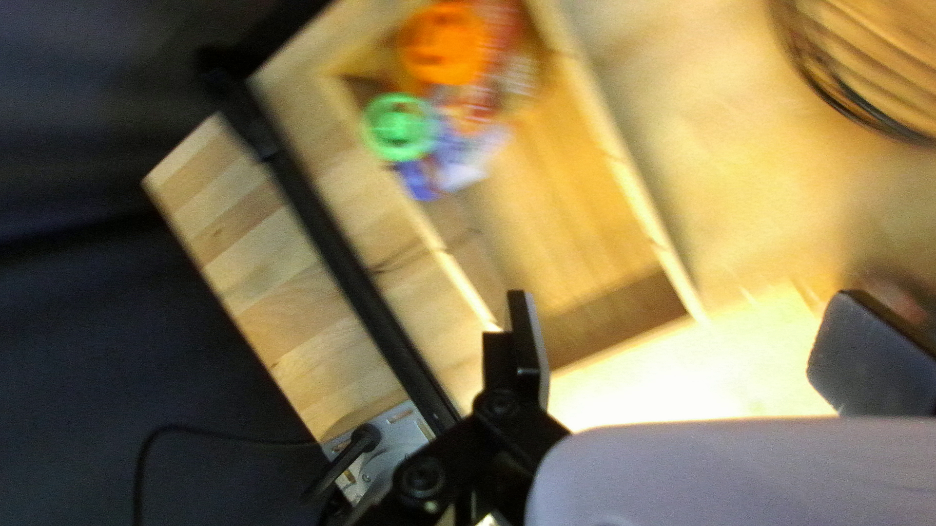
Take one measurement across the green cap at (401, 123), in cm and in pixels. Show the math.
Real span ≈ 3.1 cm
Edges: (401, 92), (401, 161)
Span in the image = 161 - 92 = 69 px
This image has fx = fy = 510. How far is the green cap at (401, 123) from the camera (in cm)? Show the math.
Distance from the camera = focal length · real span / span in the image = 510 · 3.1 / 69 = 22.9 cm
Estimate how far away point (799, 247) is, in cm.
34.1
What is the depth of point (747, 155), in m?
0.336
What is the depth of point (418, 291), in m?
0.432
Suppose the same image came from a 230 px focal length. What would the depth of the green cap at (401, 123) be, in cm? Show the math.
Distance from the camera = focal length · real span / span in the image = 230 · 3.1 / 69 = 10.3 cm
